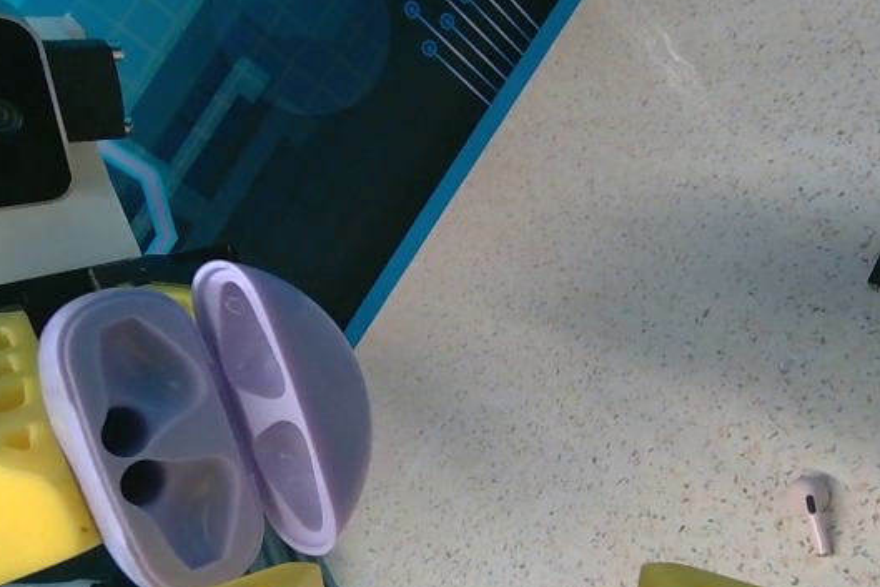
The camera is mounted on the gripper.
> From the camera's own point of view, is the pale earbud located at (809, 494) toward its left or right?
Right.
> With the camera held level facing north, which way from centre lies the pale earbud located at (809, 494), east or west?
East.
